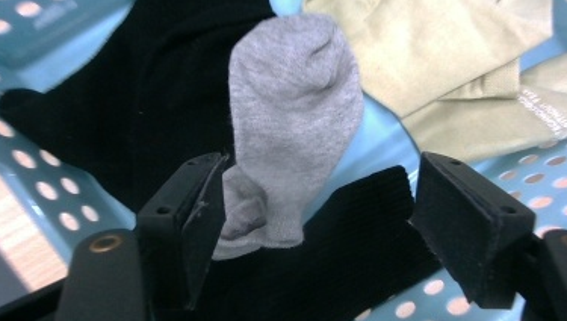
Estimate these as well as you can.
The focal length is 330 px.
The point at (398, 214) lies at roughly 0.17 m from the camera.
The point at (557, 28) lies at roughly 0.19 m from the camera.
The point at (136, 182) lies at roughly 0.15 m from the camera.
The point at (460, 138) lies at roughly 0.18 m from the camera.
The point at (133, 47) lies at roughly 0.15 m from the camera.
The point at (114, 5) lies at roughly 0.16 m from the camera.
